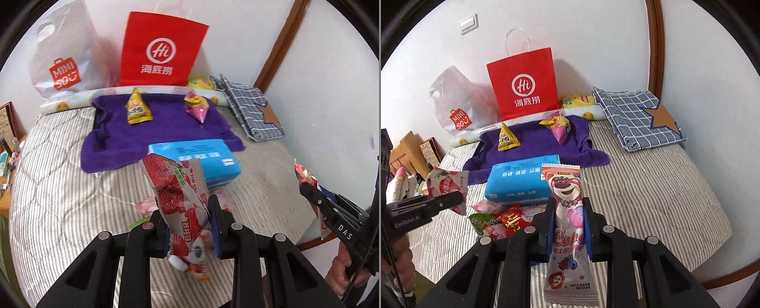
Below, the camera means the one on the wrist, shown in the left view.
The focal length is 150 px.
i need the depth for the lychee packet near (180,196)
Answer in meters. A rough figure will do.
Around 0.08 m
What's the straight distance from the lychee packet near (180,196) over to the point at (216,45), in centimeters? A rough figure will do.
Around 64 cm
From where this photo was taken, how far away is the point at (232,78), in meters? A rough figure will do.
Around 0.63 m
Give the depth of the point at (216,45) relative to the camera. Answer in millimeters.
Around 457 mm
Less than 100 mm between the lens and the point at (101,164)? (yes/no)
No
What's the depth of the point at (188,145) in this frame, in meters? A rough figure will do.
Around 0.25 m
